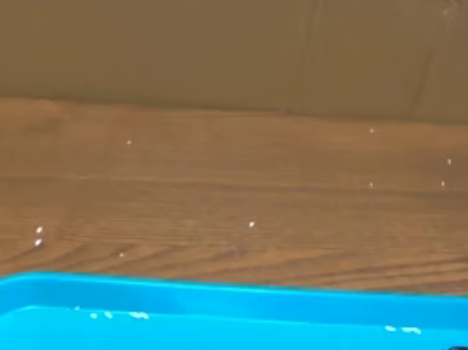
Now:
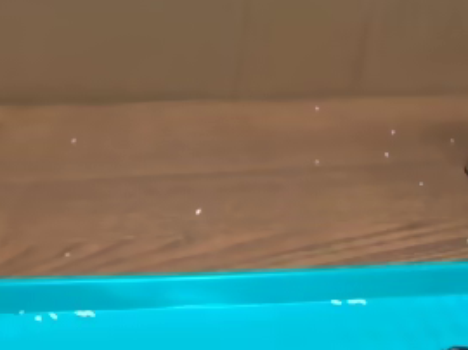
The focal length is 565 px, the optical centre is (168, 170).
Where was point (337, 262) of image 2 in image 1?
[390, 288]
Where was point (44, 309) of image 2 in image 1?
[96, 306]
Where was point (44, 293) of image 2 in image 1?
[97, 290]
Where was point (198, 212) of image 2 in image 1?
[251, 224]
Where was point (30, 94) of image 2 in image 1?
[88, 93]
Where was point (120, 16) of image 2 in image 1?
[184, 23]
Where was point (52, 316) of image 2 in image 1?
[107, 314]
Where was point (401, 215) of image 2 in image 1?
[457, 247]
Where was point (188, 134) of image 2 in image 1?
[242, 145]
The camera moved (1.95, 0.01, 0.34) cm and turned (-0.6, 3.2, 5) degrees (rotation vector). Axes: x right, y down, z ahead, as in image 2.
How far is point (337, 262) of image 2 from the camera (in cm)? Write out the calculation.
In image 1: (390, 288)
Lens distortion: small
Without the rotation = (390, 288) rotated by (0.6, -3.2, -5) degrees = (363, 262)
Shift in x = 363 - 337 = 26 px
Pixels from centre = 363 - 168 = 195 px
Depth = (focal length · move right - pixels from centre · move ahead) / shift = (565 · 1.95 - 195 · 0.34) / 26 = (1101.75 - 66.3) / 26 = 1035.45 / 26 = 39.8 cm
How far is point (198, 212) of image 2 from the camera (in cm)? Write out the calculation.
In image 1: (251, 224)
Lens distortion: small
Without the rotation = (251, 224) rotated by (0.6, -3.2, -5) degrees = (223, 212)
Shift in x = 223 - 198 = 25 px
Pixels from centre = 223 - 168 = 55 px
Depth = (focal length · move right - pixels from centre · move ahead) / shift = (565 · 1.95 - 55 · 0.34) / 25 = (1101.75 - 18.7) / 25 = 1083.05 / 25 = 43.3 cm
